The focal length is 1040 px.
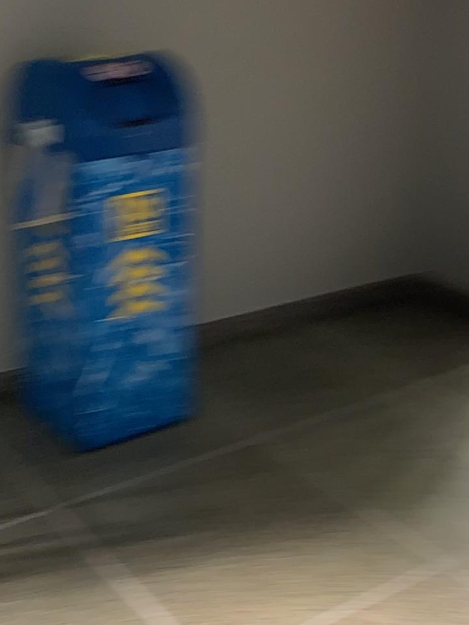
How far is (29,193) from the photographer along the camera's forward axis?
2.90 meters

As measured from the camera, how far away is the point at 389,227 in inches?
160

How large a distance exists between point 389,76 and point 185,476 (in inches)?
70.7

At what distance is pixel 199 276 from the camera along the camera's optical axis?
363 centimetres

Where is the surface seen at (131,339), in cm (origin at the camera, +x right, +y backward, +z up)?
(-29, -290, -7)

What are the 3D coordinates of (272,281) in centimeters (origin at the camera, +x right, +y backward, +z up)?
(14, -381, 12)

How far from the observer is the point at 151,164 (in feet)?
9.00

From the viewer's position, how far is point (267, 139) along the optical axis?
11.8 ft

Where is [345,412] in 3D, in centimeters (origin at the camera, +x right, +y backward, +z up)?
(34, -320, -31)

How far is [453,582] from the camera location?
242 cm

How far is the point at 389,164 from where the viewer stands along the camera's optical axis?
156 inches

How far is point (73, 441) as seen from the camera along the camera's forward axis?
9.68ft

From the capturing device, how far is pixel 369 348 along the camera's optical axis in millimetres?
3664
